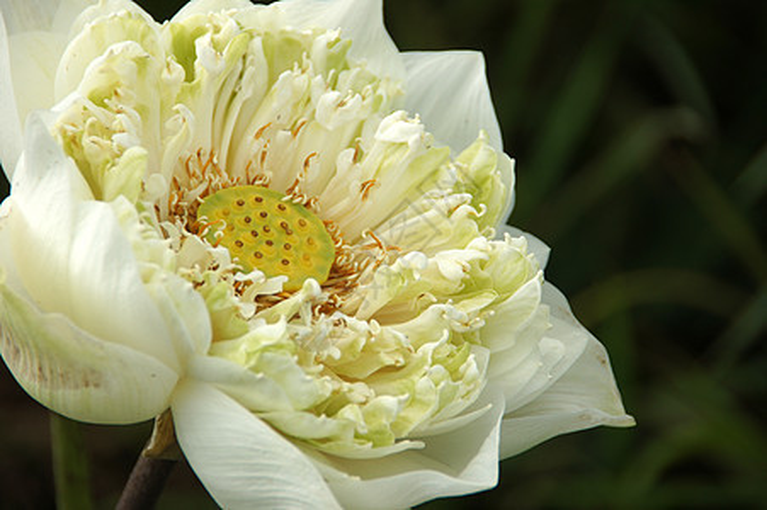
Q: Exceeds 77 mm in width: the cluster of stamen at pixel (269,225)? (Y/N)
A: N.
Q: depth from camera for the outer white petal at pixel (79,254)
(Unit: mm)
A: Roughly 281 mm.
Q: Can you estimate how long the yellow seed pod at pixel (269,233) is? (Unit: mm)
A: Roughly 31 mm.
